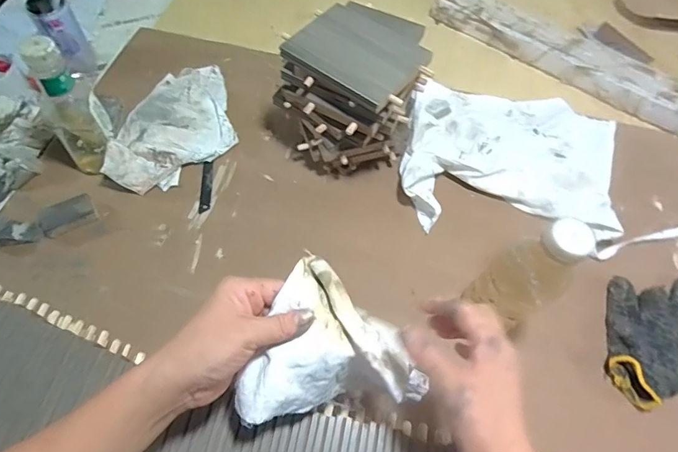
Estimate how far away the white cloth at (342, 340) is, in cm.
35.7
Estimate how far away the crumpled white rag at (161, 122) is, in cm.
69.2
